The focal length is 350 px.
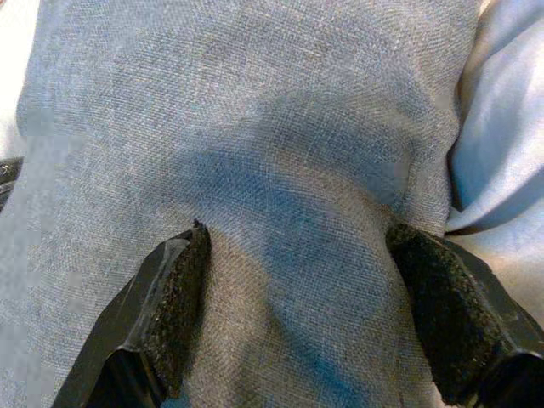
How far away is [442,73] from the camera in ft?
0.337

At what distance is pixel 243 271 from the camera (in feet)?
0.323

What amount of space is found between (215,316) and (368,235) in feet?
0.155

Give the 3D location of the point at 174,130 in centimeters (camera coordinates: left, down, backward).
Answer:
(2.9, -2.1, -10.2)

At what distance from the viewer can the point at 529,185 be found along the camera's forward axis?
89 millimetres

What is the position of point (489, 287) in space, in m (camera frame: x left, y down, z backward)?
(-0.047, 0.019, -0.074)

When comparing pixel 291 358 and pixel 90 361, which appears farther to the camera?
pixel 291 358

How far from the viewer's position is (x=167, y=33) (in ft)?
0.336

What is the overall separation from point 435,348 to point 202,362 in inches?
2.30

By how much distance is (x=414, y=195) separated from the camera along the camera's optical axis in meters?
0.102

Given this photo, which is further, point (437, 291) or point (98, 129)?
point (98, 129)

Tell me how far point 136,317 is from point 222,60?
0.071 metres

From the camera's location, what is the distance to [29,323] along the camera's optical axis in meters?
0.109

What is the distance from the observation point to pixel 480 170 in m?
0.103

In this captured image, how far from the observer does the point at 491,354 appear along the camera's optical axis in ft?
0.213

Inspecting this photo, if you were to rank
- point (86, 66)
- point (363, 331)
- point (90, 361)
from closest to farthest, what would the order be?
point (90, 361), point (363, 331), point (86, 66)

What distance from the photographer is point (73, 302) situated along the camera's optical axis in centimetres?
10.7

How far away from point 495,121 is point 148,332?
0.345 feet

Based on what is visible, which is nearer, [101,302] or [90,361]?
[90,361]

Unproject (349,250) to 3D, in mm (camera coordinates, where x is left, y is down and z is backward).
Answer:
(-21, 13, -91)

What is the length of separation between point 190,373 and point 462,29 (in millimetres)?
126

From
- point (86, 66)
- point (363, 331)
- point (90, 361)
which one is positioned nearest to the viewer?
point (90, 361)

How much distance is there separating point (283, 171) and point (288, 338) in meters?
0.045
